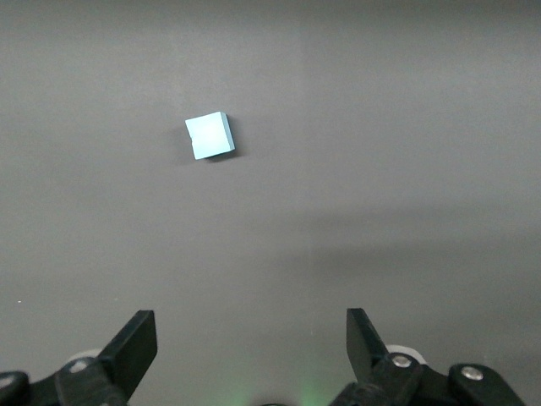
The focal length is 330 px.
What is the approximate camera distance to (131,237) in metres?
0.607

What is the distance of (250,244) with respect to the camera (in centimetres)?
61.3

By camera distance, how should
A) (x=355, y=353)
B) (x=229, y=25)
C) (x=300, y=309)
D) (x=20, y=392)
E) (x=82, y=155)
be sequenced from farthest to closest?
(x=300, y=309), (x=82, y=155), (x=229, y=25), (x=355, y=353), (x=20, y=392)

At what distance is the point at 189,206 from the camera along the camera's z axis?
59.6cm

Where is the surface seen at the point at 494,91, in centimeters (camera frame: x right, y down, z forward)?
(38.2, -19.8, 56.1)

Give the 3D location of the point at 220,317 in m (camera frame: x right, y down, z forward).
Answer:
(-0.104, 0.219, 0.645)

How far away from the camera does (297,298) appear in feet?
2.093

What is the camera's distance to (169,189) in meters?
0.589

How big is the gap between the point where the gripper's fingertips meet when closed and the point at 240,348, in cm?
54.7

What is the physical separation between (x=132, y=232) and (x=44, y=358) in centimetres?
33.3

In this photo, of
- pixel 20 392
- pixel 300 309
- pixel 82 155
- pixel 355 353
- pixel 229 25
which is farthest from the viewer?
pixel 300 309

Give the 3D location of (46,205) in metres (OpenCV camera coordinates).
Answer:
(-0.412, -0.001, 0.591)

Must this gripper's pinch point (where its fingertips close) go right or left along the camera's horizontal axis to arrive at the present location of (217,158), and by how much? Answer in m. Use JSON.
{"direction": "left", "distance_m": 0.088}

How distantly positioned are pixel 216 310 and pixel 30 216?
38.6cm

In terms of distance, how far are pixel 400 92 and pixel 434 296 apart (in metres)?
0.394

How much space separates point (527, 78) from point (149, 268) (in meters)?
0.755

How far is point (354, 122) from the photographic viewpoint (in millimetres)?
568

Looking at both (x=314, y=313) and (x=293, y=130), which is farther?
(x=314, y=313)

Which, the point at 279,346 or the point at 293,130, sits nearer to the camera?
the point at 293,130

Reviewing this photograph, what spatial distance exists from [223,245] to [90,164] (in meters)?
0.276

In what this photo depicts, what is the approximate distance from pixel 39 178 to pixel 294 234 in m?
0.470

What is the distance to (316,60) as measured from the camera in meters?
0.546

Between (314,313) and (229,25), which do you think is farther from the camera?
(314,313)

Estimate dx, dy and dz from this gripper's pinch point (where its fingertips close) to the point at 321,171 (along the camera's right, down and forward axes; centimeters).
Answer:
(9.7, -12.5, 42.2)

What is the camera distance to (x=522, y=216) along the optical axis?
0.610 meters

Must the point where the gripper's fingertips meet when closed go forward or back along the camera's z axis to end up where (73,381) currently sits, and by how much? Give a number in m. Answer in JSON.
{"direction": "back", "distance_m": 0.064}

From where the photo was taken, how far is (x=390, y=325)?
2.144 feet
